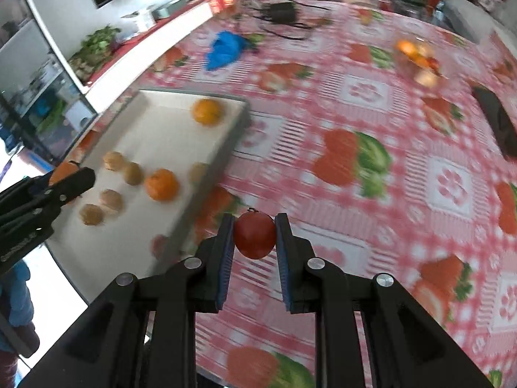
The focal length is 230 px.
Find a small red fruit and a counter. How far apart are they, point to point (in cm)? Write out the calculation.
Small red fruit: at (255, 236), depth ≈ 10.2 cm
Counter: at (418, 176), depth ≈ 19.8 cm
Difference in the image plane ≈ 17.7 cm
Depth difference = 19.8 - 10.2 = 9.6 cm
Straight-line distance = sqrt(difference in the image plane^2 + depth difference^2) = sqrt(17.7^2 + 9.6^2) = 20.1 cm
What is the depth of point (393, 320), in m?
0.042
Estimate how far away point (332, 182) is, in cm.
21.6
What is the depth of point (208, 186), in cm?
22.2
